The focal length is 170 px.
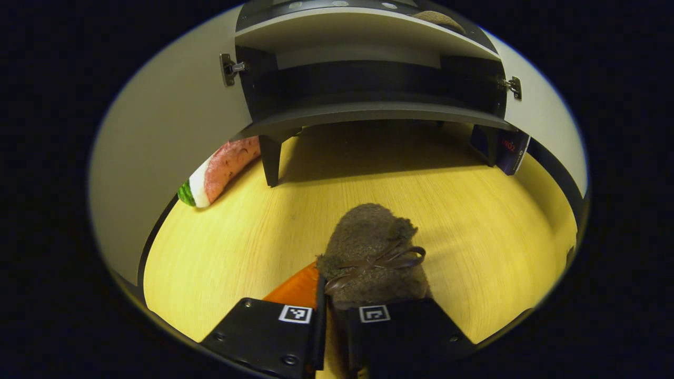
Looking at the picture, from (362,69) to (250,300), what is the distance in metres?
0.539

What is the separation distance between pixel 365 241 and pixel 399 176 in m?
0.180

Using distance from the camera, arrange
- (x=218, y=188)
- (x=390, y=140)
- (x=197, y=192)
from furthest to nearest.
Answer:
(x=390, y=140), (x=218, y=188), (x=197, y=192)

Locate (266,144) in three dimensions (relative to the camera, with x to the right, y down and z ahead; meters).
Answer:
(-0.108, -0.084, 0.235)

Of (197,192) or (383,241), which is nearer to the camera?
(383,241)

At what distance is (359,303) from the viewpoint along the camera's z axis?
7.8 centimetres

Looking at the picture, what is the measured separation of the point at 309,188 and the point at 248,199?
11.2 centimetres

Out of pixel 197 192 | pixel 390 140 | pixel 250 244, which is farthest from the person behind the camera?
pixel 390 140

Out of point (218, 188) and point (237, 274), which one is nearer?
point (237, 274)

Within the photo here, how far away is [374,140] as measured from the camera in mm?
364

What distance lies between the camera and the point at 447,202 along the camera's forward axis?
21.1 cm

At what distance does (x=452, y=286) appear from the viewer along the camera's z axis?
12.4 centimetres

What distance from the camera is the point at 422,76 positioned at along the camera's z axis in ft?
1.097

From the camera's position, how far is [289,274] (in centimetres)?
16.3

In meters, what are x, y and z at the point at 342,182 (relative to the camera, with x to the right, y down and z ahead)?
(0.008, -0.018, 0.270)

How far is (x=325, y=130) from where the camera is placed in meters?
0.440

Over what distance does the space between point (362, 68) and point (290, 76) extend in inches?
7.85

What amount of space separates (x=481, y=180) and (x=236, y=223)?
439 millimetres

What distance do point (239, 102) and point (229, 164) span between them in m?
0.172

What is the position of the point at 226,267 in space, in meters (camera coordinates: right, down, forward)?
(-0.149, 0.115, 0.170)

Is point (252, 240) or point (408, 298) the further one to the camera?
point (252, 240)

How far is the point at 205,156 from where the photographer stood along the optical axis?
4.63 inches

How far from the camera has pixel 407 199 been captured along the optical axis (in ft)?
0.745
